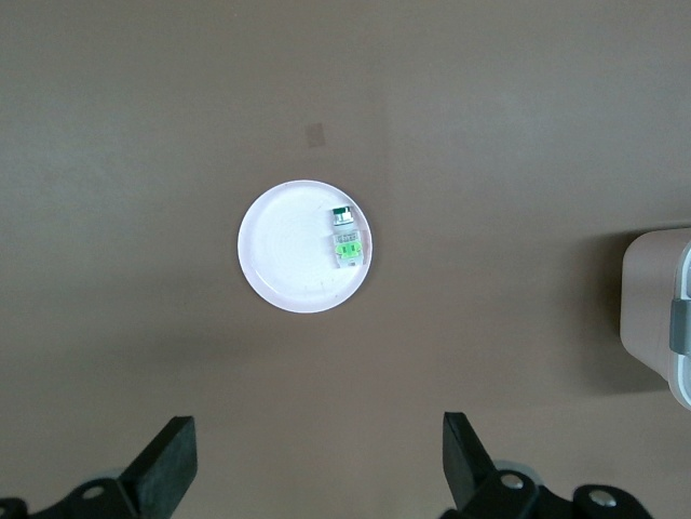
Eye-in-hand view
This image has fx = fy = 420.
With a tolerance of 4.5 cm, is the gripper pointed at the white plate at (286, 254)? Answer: no
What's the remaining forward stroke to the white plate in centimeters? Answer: ~43.5 cm
